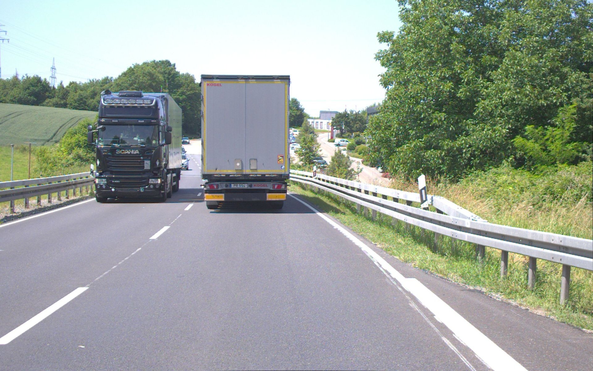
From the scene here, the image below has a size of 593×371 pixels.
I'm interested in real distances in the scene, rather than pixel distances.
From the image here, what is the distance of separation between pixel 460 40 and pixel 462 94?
2.32 meters

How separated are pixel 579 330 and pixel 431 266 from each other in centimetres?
560

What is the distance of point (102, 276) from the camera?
14.4m

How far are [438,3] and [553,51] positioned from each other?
5.60m

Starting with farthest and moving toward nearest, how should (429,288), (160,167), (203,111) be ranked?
(160,167)
(203,111)
(429,288)

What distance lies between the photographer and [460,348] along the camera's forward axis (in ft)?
29.8

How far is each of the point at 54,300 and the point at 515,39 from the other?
117 feet

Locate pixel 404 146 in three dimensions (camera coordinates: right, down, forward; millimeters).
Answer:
(5184, -1635, 49953)

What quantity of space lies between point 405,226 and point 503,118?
22705 millimetres

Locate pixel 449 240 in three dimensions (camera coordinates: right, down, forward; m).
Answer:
(2.60, 0.99, 17.76)

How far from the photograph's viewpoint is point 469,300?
477 inches

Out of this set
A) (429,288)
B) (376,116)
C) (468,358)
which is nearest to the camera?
(468,358)

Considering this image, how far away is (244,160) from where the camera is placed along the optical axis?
29.9 meters

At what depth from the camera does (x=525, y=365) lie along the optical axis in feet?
27.2

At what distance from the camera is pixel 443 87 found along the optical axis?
44.7m

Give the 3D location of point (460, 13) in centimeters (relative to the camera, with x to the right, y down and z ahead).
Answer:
(723, -731, 4625)

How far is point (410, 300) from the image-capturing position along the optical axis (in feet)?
39.7

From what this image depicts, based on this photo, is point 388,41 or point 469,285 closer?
point 469,285

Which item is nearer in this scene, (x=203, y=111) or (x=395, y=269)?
(x=395, y=269)

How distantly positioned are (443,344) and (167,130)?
31469 mm

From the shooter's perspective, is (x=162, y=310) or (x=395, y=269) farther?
(x=395, y=269)

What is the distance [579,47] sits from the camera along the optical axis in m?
44.1

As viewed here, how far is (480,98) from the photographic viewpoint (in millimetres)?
45466
